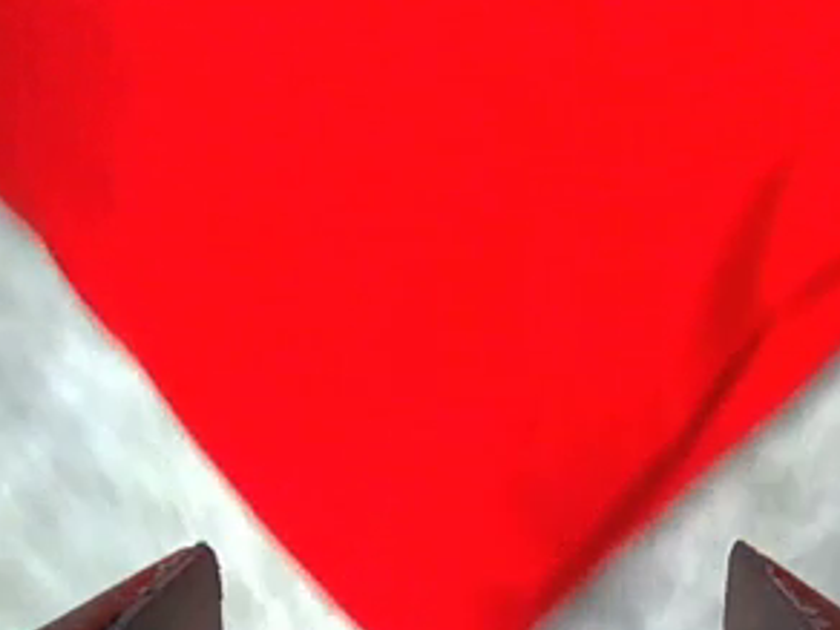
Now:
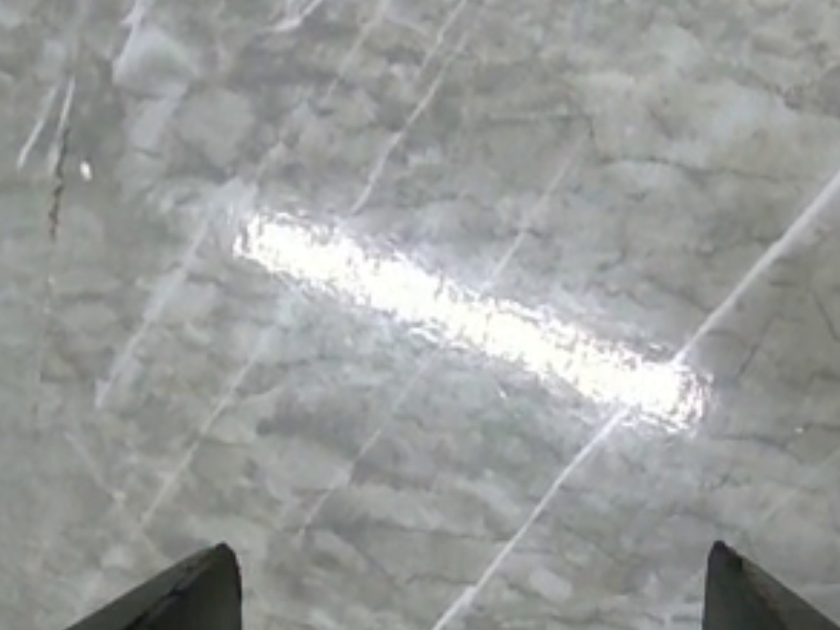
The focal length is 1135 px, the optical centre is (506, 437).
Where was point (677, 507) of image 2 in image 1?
out of view
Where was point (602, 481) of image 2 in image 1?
out of view
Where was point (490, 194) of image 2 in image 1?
out of view
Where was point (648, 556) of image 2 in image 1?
out of view
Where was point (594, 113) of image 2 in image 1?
out of view
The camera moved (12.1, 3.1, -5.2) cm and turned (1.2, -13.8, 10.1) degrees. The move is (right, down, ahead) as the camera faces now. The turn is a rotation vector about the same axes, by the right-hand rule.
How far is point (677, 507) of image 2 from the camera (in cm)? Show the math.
In image 1: out of view, so can't triangulate
Depth ~ 23.1 cm
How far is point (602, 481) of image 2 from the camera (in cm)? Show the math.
In image 1: out of view, so can't triangulate
Depth ~ 23.7 cm
